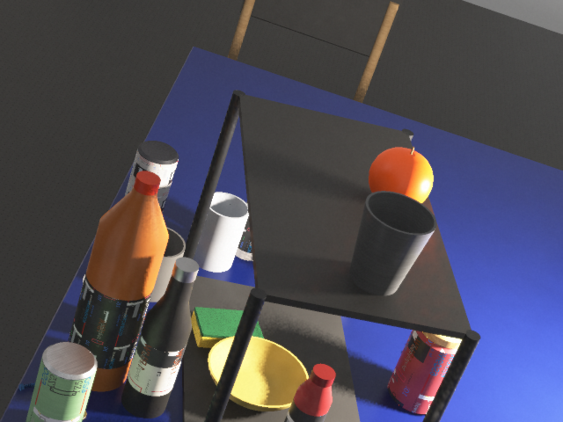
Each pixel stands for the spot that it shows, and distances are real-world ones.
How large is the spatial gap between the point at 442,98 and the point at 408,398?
332.5 cm

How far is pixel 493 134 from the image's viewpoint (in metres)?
4.810

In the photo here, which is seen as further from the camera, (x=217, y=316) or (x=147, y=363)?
(x=217, y=316)

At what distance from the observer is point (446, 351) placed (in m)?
1.687

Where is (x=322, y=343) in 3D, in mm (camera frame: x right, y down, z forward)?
(61, 197, 1812)

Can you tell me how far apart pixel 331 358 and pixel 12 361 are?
4.415 feet

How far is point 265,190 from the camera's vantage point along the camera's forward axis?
1494mm

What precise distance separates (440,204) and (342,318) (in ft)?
1.591

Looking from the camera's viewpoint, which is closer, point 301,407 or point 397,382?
point 301,407

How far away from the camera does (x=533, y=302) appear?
6.895 ft

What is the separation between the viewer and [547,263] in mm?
2231

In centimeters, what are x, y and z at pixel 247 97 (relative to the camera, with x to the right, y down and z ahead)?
(-4.7, -15.8, 168.9)

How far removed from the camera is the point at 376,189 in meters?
1.523

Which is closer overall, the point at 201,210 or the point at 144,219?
the point at 144,219

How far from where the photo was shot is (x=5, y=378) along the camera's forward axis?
2.863 meters

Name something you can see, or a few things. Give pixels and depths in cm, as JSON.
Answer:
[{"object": "bowl", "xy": [260, 374], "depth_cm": 170.2}, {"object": "bottle", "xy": [312, 396], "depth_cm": 153.4}]

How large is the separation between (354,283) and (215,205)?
56.5 cm

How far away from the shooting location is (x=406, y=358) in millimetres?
1726
